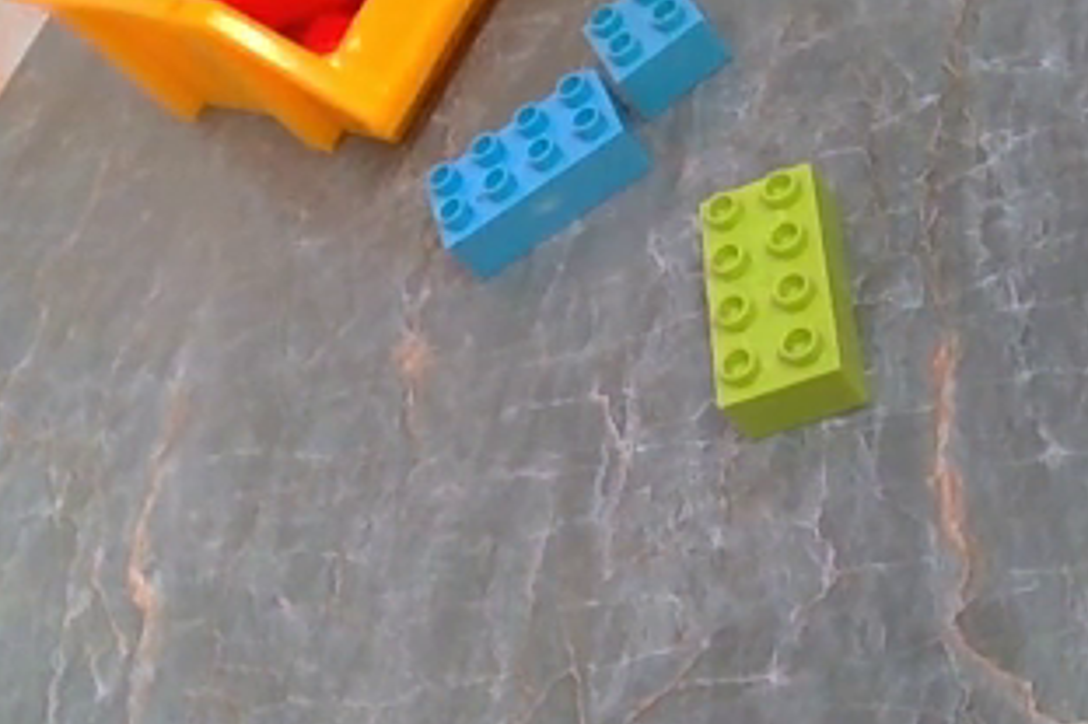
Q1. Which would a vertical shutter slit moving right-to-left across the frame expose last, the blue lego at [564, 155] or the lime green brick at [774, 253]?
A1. the blue lego

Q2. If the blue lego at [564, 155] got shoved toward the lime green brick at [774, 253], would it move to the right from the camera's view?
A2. yes

